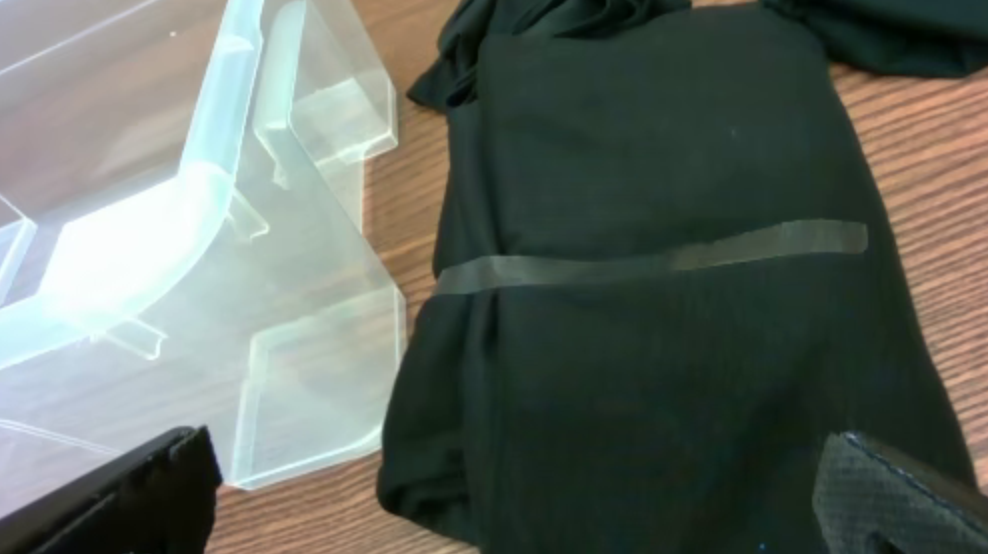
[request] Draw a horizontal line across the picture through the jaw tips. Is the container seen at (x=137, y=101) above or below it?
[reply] Above.
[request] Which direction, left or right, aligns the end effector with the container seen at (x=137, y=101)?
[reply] Left.
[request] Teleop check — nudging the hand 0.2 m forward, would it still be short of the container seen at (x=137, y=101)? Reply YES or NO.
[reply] YES.
